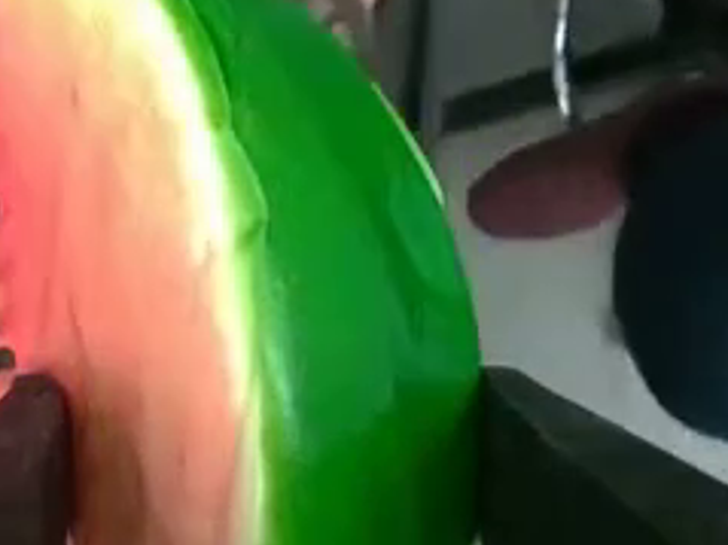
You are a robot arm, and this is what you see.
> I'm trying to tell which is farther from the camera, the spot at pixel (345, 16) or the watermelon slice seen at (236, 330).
The spot at pixel (345, 16).
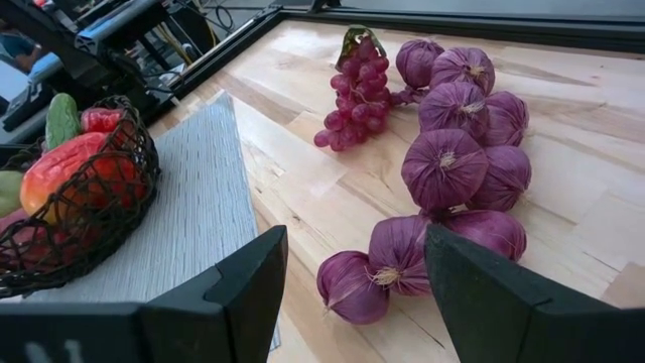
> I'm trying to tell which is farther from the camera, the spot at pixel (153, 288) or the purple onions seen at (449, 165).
The spot at pixel (153, 288).
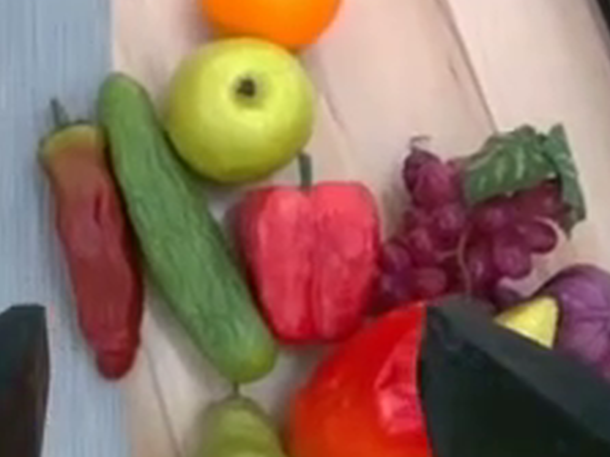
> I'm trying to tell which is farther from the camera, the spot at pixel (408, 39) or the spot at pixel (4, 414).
The spot at pixel (408, 39).
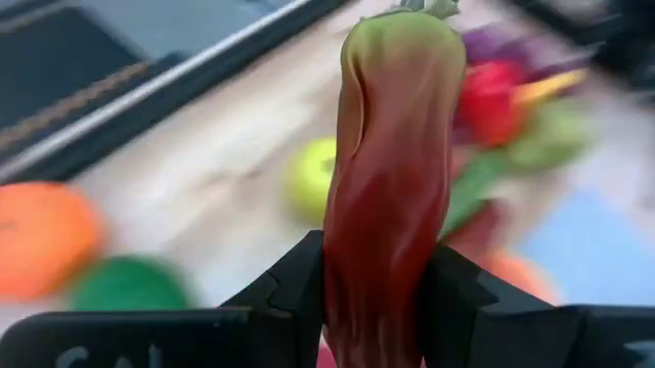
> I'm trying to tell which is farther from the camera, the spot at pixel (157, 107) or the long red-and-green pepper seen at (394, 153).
The spot at pixel (157, 107).
